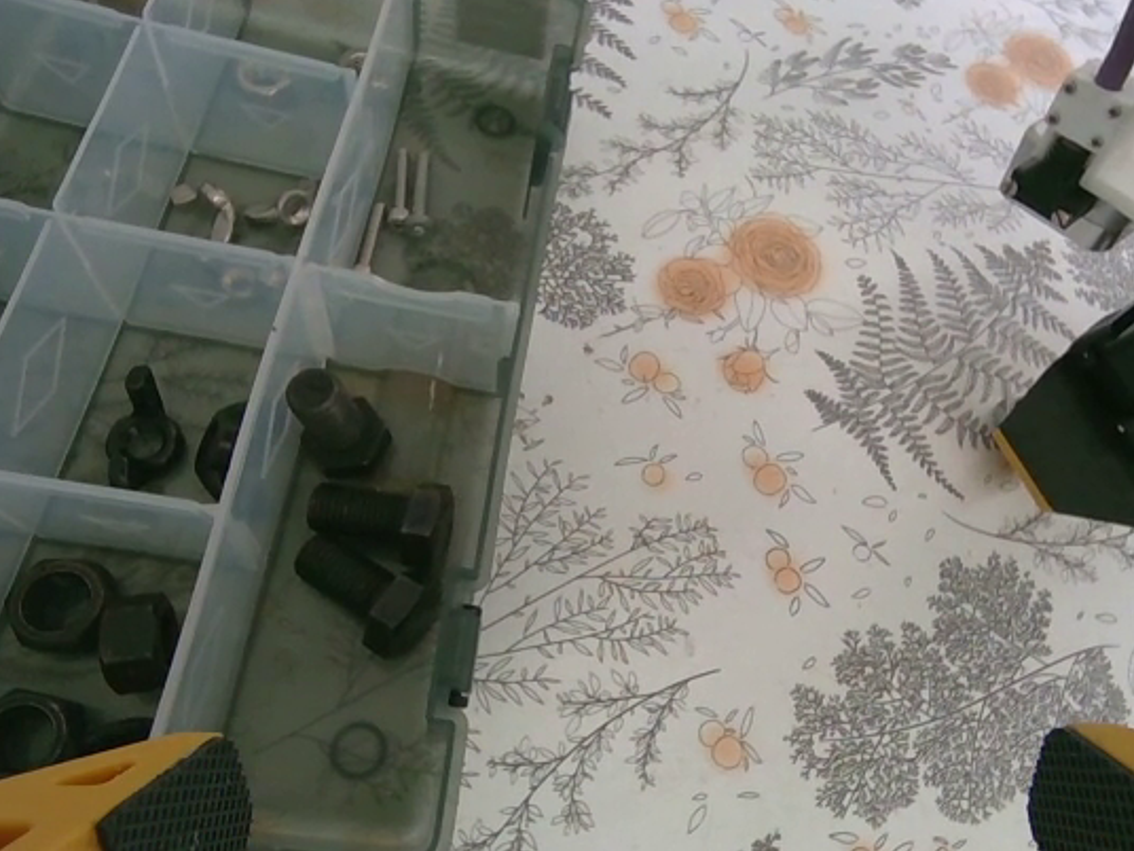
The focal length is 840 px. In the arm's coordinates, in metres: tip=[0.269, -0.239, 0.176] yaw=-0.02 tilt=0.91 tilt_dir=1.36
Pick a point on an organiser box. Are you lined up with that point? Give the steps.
Organiser box: at (494, 356)
Spot straight below the gripper: (509, 826)
Gap right in the picture ≈ -0.015 m
Gap up in the picture ≈ 0.134 m
Picture right, in the arm's axes = (cos(yaw), sin(yaw)) = (cos(-0.02), sin(-0.02)) = (1.000, -0.020)
Picture up, in the arm's axes = (-sin(yaw), cos(yaw)) = (0.020, 1.000)
Move = gap right × picture right + gap up × picture up = -0.015 × (1.000, -0.020) + 0.134 × (0.020, 1.000) = (-0.012, 0.134) m
Target = tip + move = (0.269, -0.239) + (-0.012, 0.134) = (0.257, -0.105) m
Length of the move = √((-0.012)² + 0.134²) = 0.135 m
Lined up (within 0.02 m)? 0.135 ≥ 0.02, so no
